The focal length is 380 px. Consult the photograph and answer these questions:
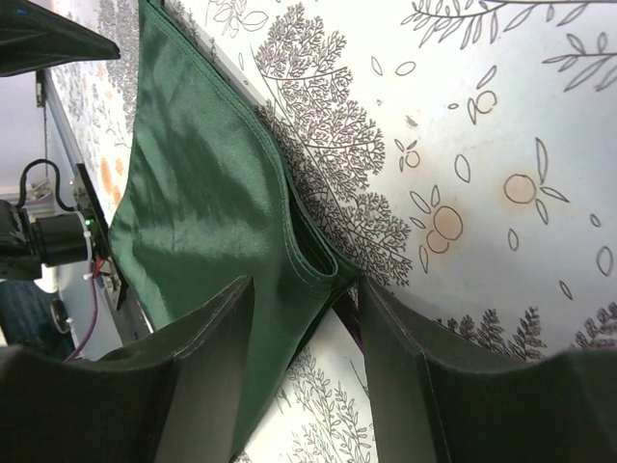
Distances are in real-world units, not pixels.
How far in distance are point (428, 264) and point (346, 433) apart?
0.099 meters

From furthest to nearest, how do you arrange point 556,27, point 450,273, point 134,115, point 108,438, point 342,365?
point 134,115
point 342,365
point 450,273
point 556,27
point 108,438

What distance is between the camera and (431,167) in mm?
123

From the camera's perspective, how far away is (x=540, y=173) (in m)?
0.100

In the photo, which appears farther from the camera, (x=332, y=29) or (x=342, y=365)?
(x=342, y=365)

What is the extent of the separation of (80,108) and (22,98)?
0.836ft

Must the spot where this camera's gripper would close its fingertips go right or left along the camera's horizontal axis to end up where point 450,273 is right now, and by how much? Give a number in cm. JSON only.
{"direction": "right", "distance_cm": 4.8}

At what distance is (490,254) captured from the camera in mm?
113

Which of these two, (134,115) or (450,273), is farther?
(134,115)

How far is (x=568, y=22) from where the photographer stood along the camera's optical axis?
0.090 meters

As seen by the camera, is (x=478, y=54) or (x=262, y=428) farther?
(x=262, y=428)

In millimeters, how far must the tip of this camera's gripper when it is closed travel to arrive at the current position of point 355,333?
33

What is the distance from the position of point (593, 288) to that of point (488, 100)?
0.057 metres

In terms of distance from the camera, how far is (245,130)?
0.599 feet

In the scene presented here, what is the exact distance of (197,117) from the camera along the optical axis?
211 millimetres

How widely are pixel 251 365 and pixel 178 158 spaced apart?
0.139 m

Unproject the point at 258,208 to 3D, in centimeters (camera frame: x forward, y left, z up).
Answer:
(18.5, 2.4, 1.3)

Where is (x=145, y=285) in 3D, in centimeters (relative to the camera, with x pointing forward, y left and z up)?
(33.5, 14.6, -4.5)

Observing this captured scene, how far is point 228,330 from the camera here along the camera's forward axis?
10.6 centimetres

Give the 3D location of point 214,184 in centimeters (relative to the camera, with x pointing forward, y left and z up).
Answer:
(21.5, 5.4, 2.9)

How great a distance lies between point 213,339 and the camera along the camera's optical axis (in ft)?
0.295

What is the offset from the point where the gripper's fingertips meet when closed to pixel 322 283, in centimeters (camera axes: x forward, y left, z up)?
(-1.1, -0.6, 0.2)

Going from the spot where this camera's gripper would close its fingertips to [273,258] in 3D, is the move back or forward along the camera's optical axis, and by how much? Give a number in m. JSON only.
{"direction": "forward", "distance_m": 0.032}

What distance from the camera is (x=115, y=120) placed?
359mm

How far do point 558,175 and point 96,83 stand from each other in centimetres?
42.7

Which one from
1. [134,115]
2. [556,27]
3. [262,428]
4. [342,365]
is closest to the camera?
[556,27]

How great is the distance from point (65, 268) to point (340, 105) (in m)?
0.804
